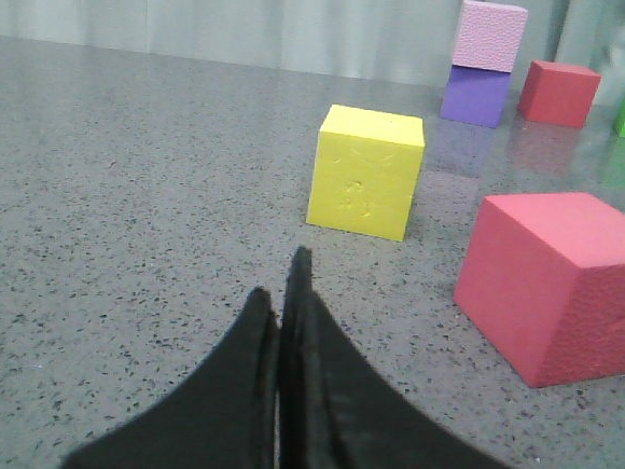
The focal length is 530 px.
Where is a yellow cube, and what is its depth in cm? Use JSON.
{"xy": [366, 169], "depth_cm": 30.6}
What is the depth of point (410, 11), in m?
0.700
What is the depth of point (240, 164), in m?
0.406
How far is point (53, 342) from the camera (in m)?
0.215
